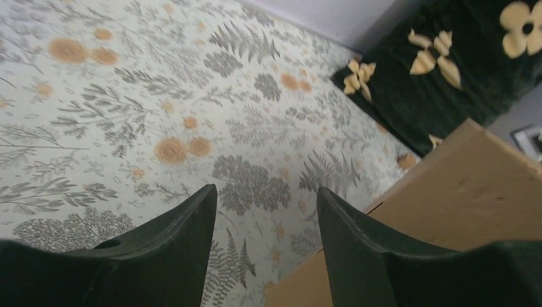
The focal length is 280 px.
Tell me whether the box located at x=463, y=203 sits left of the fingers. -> no
